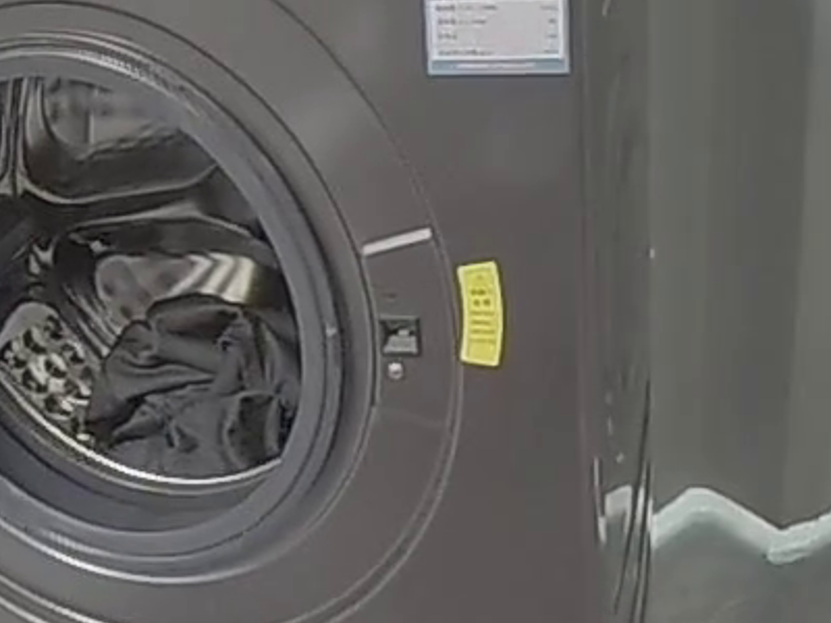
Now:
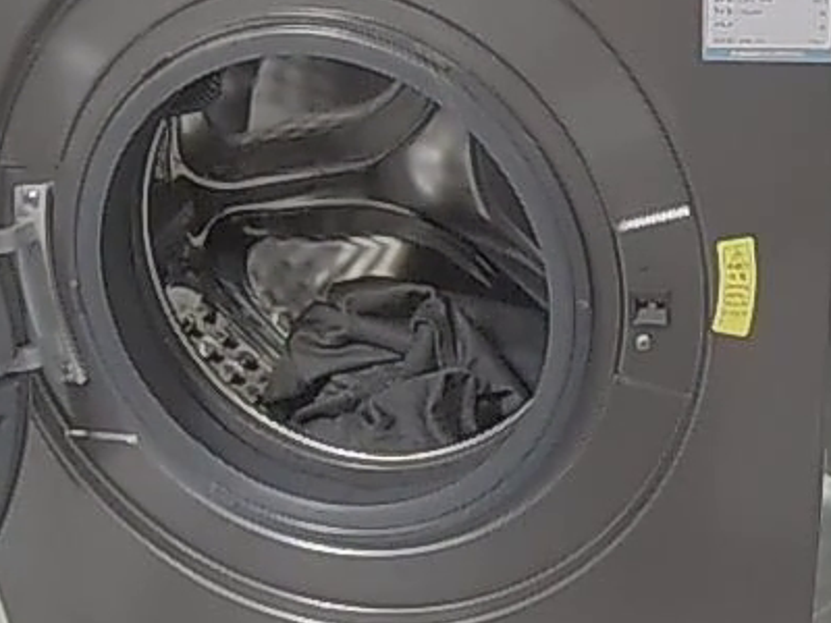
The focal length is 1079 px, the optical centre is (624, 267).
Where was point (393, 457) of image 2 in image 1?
[188, 481]
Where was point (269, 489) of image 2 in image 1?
[58, 512]
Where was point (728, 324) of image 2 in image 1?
[476, 353]
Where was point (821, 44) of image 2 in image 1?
[553, 53]
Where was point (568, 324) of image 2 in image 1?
[319, 352]
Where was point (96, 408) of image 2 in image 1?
out of view
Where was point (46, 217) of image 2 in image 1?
out of view
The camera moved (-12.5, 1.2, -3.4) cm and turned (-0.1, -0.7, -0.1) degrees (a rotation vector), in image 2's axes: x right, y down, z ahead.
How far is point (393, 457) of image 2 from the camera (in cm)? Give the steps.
Same point in image 1: (188, 481)
Lens distortion: too large to triangulate
Depth ≈ 72.5 cm
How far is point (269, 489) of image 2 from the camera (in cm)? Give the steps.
Same point in image 1: (58, 512)
Lens distortion: too large to triangulate
Depth ≈ 67.5 cm
